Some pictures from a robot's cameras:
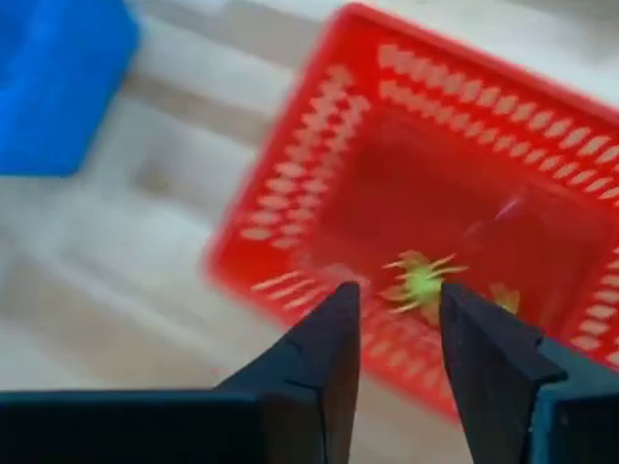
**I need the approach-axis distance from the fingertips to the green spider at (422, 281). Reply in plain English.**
Around 8.0 centimetres to go.

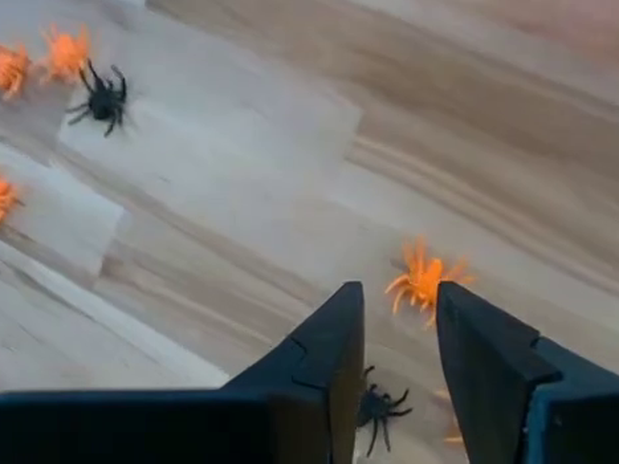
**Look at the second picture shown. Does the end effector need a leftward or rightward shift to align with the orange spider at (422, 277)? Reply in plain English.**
The orange spider at (422, 277)? right.

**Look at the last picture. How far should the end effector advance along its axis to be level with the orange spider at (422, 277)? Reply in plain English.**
Estimated 5.7 centimetres.

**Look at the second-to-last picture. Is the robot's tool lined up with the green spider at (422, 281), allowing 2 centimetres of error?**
Nope

